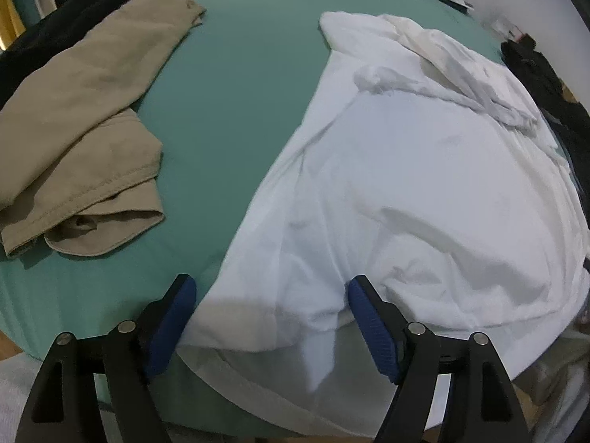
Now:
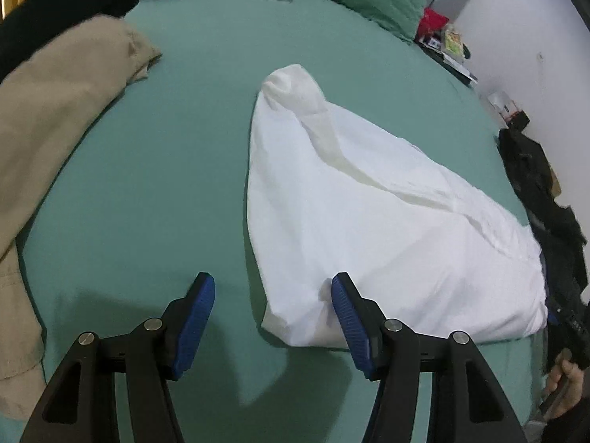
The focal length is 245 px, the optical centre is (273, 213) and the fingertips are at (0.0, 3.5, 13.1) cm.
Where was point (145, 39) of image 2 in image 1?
[194, 0]
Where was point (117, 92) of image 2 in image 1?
[186, 30]
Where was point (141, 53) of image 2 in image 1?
[195, 8]
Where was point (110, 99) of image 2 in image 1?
[182, 35]
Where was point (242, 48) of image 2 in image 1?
[262, 0]
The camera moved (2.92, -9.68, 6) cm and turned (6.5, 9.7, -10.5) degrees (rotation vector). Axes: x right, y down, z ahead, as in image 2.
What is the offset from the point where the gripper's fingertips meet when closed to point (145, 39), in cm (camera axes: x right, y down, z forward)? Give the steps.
Match in image 1: (194, 0)
Lens distortion: too large to triangulate
Estimated depth ≈ 15.6 cm
Right of the camera ≈ -11.5 cm
Down from the camera ≈ -15.6 cm
Offset = (right, down, depth) − fingertips = (-11.5, -15.6, 15.6) − (0.0, 3.5, 13.1) = (-11.5, -19.1, 2.5) cm
Between the fingers? no
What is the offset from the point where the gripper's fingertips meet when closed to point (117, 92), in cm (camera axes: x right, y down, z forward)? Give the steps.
Match in image 1: (186, 30)
Lens distortion: too large to triangulate
Estimated depth ≈ 14.2 cm
Right of the camera ≈ -11.9 cm
Down from the camera ≈ -9.2 cm
Offset = (right, down, depth) − fingertips = (-11.9, -9.2, 14.2) − (0.0, 3.5, 13.1) = (-11.9, -12.7, 1.1) cm
Between the fingers? no
